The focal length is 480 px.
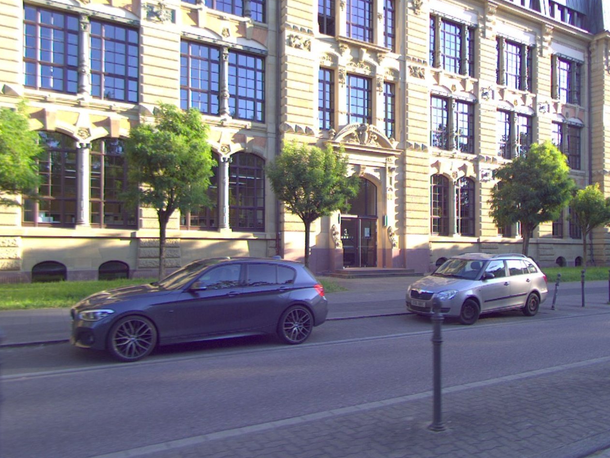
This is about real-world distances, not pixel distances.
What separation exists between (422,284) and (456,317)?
1.03 meters

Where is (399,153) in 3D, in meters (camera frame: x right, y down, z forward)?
(5.17, -3.91, 25.67)

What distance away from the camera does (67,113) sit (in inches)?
736

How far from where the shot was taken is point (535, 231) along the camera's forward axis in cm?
3160

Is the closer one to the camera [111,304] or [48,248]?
[111,304]

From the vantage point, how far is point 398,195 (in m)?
25.6

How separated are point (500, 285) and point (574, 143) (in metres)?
29.5

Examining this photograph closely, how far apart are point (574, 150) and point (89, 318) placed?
3663cm

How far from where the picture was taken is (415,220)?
2596 centimetres

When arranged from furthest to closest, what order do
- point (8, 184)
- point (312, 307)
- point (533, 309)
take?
1. point (8, 184)
2. point (533, 309)
3. point (312, 307)

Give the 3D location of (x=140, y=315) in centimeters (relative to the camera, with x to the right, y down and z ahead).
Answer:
(-242, 123, 713)

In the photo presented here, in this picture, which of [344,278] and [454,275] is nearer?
[454,275]

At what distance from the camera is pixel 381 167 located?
25.1 m

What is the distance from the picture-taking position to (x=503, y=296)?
36.8 ft

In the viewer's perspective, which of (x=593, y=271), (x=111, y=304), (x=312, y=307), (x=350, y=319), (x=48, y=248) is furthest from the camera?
(x=593, y=271)

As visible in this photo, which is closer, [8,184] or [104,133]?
[8,184]

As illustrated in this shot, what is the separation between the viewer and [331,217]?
23361 mm

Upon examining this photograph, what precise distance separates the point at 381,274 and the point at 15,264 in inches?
566

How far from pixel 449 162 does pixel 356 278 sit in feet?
40.4

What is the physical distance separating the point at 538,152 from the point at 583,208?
6.39 meters

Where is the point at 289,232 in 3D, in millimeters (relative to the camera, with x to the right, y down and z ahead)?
(-696, 170, 22224)

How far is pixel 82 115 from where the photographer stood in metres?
18.9

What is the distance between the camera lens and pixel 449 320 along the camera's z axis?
33.5 ft
